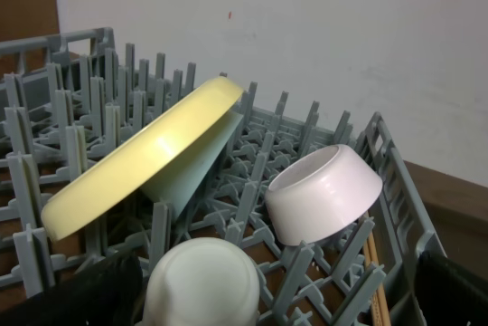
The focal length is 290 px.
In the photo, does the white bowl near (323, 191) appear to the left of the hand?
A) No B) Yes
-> A
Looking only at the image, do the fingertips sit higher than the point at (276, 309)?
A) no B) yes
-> B
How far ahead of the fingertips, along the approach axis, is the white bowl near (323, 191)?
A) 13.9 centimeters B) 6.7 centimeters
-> A
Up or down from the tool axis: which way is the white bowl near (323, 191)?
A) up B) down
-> B
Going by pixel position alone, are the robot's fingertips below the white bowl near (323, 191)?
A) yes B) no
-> A
